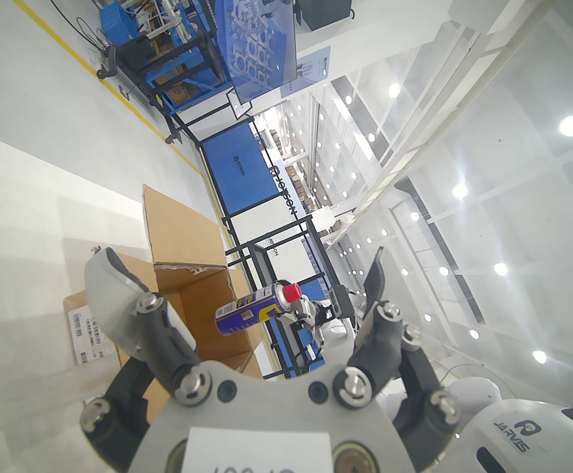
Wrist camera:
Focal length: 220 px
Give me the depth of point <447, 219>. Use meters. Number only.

4.414

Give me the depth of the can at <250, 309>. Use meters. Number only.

0.427

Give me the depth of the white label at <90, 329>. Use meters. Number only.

0.283

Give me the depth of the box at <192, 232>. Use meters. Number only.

0.436

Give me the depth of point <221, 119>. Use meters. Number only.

3.584

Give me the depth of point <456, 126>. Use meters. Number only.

4.101

